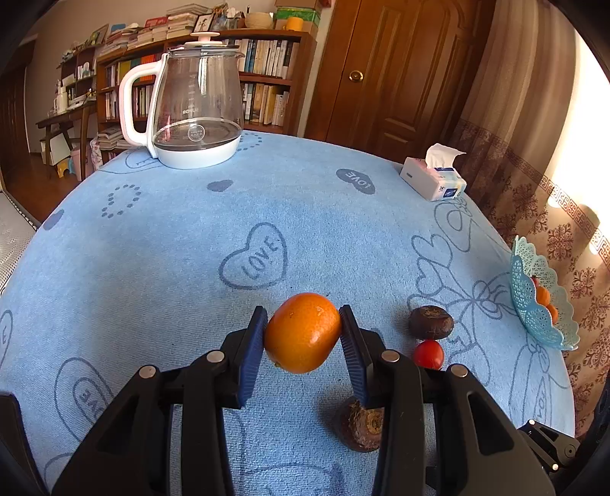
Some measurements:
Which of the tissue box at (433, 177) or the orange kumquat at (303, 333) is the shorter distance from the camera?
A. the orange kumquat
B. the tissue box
A. the orange kumquat

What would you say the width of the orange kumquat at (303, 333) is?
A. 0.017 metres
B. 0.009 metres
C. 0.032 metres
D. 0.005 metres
C. 0.032 metres

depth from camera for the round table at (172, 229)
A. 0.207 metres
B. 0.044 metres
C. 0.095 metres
A. 0.207 metres

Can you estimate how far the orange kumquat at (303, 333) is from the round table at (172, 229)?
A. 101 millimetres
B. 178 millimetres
B. 178 millimetres

